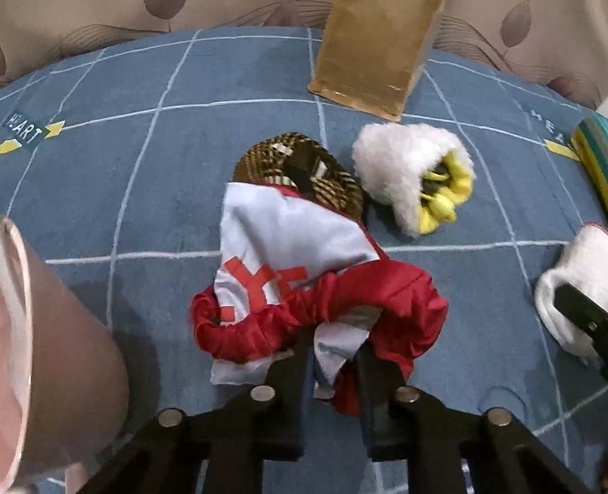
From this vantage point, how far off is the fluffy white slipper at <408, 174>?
About 0.14 m from the camera.
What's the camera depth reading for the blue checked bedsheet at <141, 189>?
Estimated at 0.16 m.
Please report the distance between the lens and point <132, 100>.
Approximately 0.21 m.
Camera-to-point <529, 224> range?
About 0.18 m from the camera.
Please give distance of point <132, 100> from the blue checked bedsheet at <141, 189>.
Looks like 0.11 m.
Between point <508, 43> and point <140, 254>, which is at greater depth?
point <508, 43>
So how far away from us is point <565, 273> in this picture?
The depth is 0.14 m.
